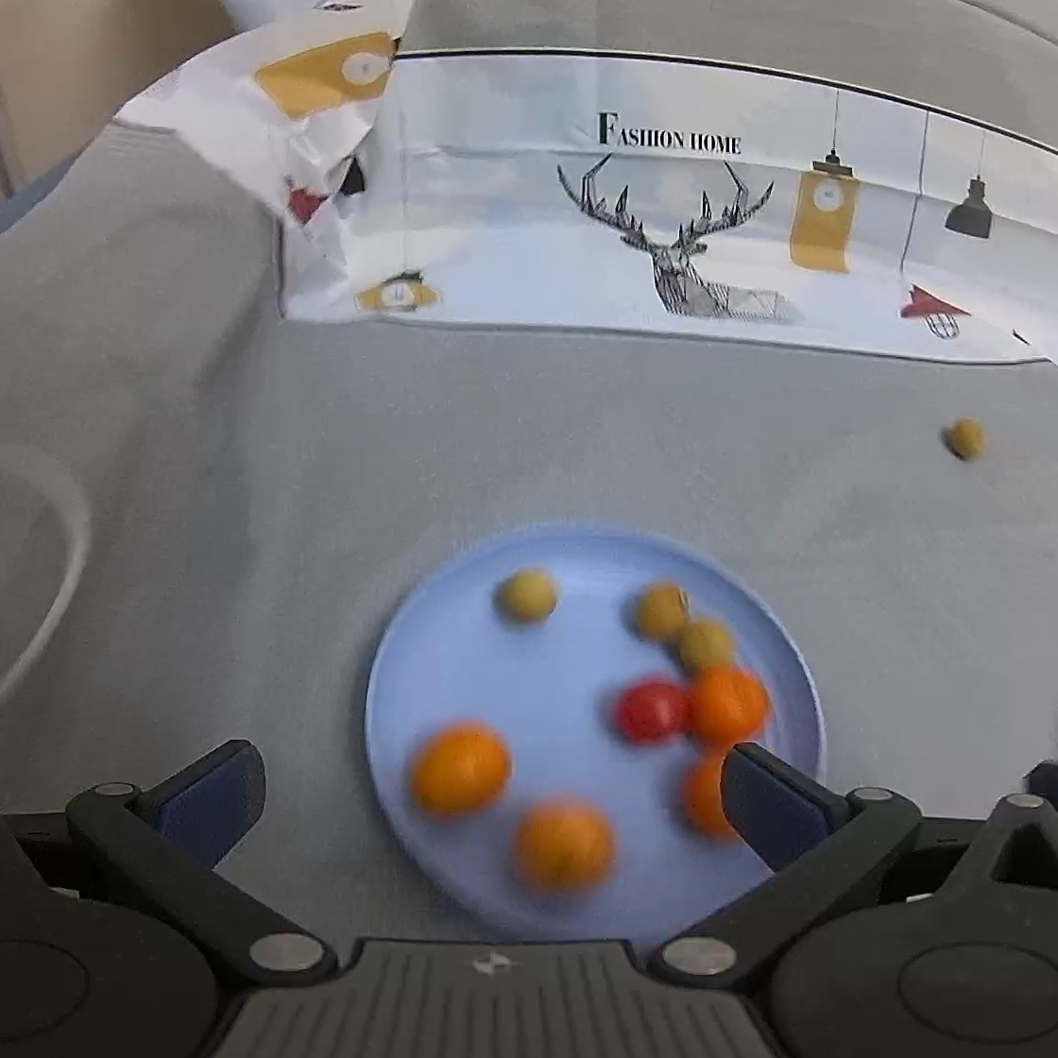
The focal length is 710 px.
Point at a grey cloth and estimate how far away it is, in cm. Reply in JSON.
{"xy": [273, 477], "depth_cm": 36.9}
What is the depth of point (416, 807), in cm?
25.8
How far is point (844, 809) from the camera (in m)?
0.096
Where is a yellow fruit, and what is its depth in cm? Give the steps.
Location: (661, 609)
Edge pixels: (661, 583), (661, 641)
Apparent span = 641 − 583 = 58 px
Actual span ≈ 2.7 cm
Distance from the camera = focal length × actual span ÷ apparent span = 710 × 2.7 ÷ 58 = 33.1 cm
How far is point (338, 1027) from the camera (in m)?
0.050
